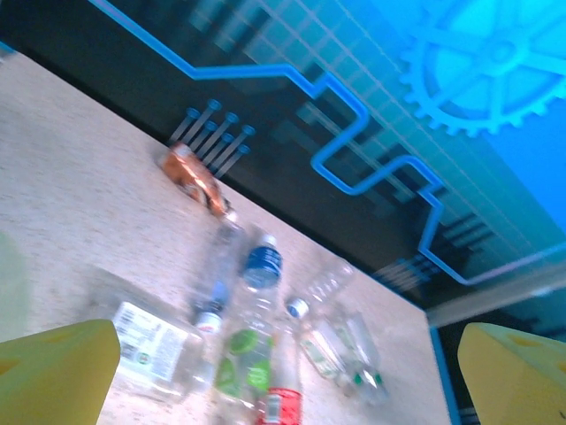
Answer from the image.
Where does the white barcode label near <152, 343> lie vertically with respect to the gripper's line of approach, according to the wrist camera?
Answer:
down by 23.8 cm
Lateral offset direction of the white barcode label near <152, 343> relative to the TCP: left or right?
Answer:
left
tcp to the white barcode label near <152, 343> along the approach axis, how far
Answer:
21.0 cm
